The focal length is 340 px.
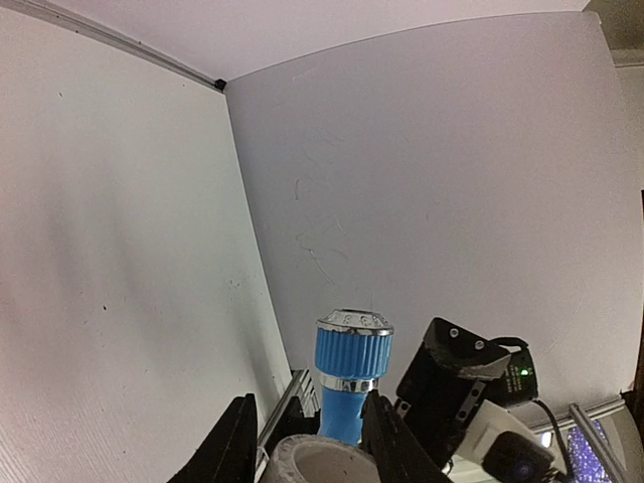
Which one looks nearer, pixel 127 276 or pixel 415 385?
pixel 415 385

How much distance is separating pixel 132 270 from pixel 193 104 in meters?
0.36

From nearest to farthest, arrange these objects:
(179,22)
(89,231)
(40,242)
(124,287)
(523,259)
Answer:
(40,242) < (89,231) < (124,287) < (179,22) < (523,259)

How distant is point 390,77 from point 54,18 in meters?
0.64

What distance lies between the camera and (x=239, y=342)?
60.4cm

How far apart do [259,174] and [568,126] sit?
28.88 inches

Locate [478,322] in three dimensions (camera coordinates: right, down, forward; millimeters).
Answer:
(379, 200, 709)

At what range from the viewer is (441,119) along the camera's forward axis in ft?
2.22

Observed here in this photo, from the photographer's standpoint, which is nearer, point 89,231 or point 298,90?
point 89,231

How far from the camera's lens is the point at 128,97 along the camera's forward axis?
418 mm

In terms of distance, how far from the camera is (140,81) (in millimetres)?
447

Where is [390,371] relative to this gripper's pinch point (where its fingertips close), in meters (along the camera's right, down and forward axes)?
(0.186, 0.278, 0.677)

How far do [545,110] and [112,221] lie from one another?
849 millimetres

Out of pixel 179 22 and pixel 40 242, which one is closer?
pixel 40 242

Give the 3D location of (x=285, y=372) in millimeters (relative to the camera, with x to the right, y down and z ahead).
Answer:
(-68, 328, 772)

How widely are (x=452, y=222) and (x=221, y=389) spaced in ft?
1.85

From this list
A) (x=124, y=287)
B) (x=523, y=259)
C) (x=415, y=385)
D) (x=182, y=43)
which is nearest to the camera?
(x=415, y=385)

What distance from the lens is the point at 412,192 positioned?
2.341 feet

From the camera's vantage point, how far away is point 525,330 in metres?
0.68

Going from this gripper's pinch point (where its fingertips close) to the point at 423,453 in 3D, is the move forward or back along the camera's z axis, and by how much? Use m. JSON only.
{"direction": "back", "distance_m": 0.031}

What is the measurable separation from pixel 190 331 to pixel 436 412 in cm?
37.0

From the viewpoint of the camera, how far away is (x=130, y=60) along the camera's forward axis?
0.42m

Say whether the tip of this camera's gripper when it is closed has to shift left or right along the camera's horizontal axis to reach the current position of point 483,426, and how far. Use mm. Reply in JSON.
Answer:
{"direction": "right", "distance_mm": 136}

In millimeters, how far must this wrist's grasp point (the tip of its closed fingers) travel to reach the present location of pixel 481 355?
162

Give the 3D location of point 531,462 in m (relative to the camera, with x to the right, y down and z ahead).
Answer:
(0.154, 0.160, 0.171)

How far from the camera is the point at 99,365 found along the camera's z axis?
0.984ft

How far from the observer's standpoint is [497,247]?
0.68 meters
